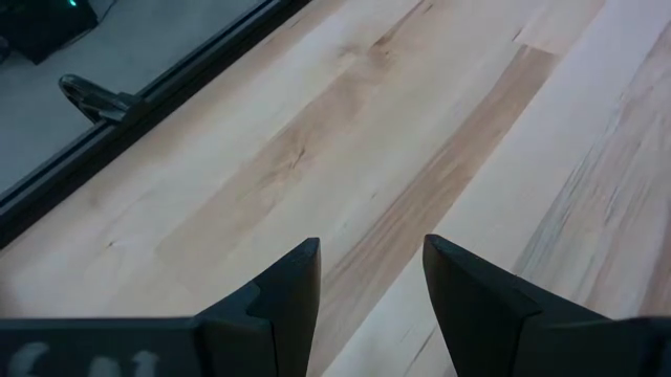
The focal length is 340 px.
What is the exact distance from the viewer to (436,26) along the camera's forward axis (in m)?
0.28

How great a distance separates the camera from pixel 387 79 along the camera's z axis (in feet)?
0.86

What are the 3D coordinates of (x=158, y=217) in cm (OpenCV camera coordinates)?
(-12.2, 1.7, 22.9)

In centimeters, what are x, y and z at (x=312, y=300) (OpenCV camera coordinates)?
(-0.7, 2.8, 8.9)

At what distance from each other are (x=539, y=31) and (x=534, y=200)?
0.504ft

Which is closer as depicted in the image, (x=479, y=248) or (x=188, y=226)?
(x=479, y=248)

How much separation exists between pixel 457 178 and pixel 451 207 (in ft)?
0.07

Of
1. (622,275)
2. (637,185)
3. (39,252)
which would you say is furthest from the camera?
(39,252)

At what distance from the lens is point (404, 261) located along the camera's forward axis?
188 mm

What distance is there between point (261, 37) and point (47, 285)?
0.25m

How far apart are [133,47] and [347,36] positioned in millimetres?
2072

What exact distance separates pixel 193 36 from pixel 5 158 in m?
1.07

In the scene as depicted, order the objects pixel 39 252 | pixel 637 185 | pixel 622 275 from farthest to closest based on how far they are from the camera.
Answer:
pixel 39 252 → pixel 637 185 → pixel 622 275

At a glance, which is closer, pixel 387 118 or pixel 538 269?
pixel 538 269

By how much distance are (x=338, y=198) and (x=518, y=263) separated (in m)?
0.11

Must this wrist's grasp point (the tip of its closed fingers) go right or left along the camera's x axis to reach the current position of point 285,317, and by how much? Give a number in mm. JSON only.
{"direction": "left", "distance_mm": 20}

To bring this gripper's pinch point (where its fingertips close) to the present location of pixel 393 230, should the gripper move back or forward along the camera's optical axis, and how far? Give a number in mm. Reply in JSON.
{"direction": "forward", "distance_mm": 88}

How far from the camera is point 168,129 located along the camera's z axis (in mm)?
271

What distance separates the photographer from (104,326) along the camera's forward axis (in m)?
0.04

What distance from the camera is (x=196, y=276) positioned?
0.664 ft

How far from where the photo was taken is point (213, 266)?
8.03 inches

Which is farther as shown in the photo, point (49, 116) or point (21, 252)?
point (49, 116)

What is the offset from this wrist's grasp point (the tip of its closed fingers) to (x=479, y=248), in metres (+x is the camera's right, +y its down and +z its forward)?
(0.067, 0.012, 0.075)

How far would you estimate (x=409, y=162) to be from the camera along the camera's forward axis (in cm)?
22.0

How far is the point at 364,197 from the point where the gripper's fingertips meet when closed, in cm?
10.4

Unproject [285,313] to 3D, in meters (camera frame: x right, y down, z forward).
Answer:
(-0.010, 0.023, 0.065)

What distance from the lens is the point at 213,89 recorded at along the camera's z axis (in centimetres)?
28.7
